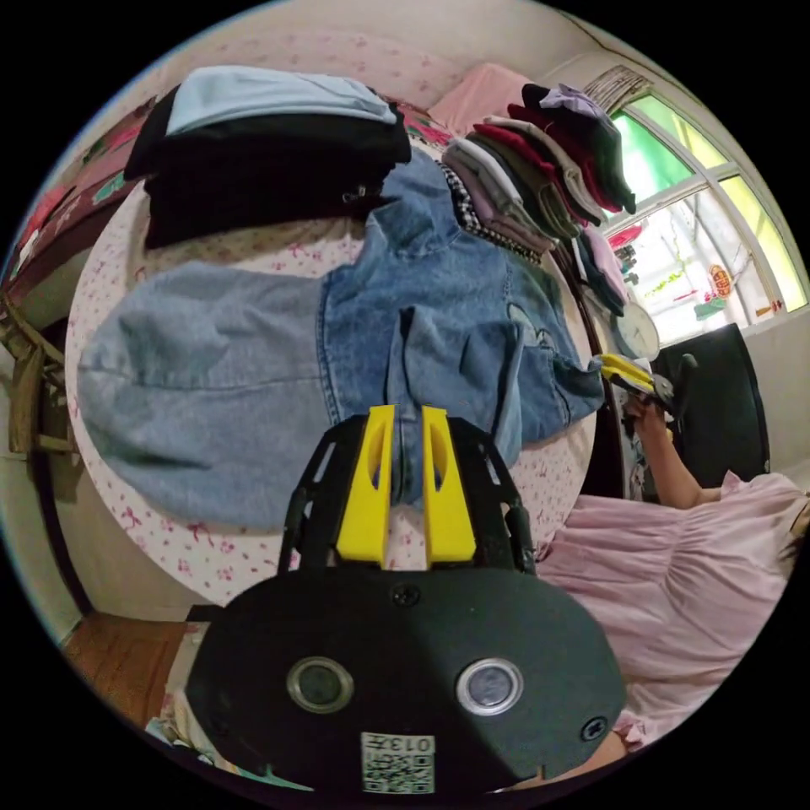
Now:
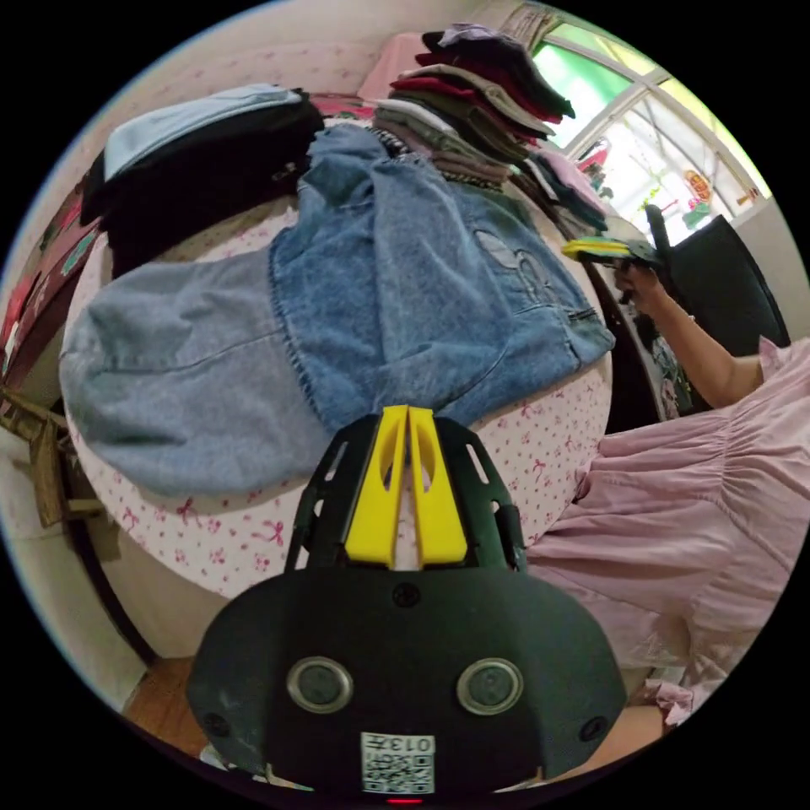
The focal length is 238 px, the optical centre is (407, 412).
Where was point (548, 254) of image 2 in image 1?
[564, 337]
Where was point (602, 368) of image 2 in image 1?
[582, 450]
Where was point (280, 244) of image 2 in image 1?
[336, 282]
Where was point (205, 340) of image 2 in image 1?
[242, 365]
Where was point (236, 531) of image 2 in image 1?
[249, 555]
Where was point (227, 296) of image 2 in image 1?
[272, 324]
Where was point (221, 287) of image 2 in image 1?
[266, 309]
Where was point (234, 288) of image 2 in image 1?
[280, 316]
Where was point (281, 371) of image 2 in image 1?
[319, 420]
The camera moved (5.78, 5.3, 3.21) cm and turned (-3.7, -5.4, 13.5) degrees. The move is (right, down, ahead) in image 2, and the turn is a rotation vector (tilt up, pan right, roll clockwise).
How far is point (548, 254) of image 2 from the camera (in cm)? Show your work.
Match in image 1: (564, 337)
Lens distortion: too large to triangulate
Depth by eye ≈ 44.8 cm
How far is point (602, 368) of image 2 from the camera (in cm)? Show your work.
Match in image 1: (582, 450)
Lens distortion: too large to triangulate
Depth by eye ≈ 44.6 cm
